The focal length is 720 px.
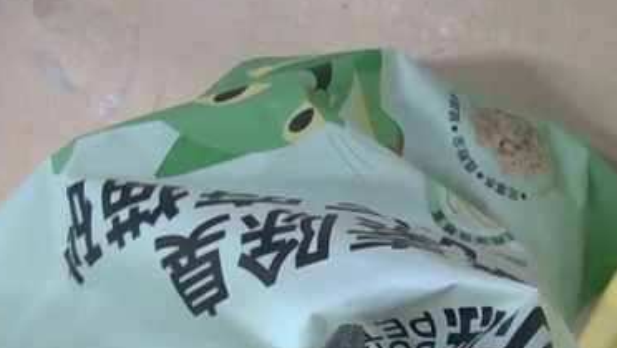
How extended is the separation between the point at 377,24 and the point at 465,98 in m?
0.10

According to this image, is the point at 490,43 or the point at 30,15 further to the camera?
the point at 30,15

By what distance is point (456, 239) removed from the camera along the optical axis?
0.566 feet

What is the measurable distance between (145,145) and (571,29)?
0.606ft

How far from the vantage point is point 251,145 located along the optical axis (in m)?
0.21

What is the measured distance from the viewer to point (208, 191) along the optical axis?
19.2 centimetres

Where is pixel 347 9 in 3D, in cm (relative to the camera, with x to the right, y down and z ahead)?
(2.0, -7.5, 34.6)

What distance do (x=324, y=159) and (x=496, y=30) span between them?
0.15 meters

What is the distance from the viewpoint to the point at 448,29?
324 mm

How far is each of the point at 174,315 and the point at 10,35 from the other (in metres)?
0.32

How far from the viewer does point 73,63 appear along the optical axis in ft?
1.41

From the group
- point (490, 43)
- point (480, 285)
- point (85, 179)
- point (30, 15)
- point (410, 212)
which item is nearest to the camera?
point (480, 285)

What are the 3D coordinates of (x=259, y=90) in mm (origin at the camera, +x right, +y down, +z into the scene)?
(-13, -24, 220)

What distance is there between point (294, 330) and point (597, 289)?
0.459 feet

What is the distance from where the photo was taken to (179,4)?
1.280ft

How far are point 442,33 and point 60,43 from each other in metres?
0.22

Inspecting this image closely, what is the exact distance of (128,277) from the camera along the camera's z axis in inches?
7.46

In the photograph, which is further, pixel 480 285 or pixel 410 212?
pixel 410 212

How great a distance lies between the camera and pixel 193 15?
387mm

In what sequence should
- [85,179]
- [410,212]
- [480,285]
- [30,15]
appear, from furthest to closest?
[30,15] → [85,179] → [410,212] → [480,285]

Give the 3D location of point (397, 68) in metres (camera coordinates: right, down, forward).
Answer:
(0.031, -0.035, 0.248)

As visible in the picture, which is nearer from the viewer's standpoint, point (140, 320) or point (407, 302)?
point (407, 302)

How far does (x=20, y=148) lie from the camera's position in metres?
0.46
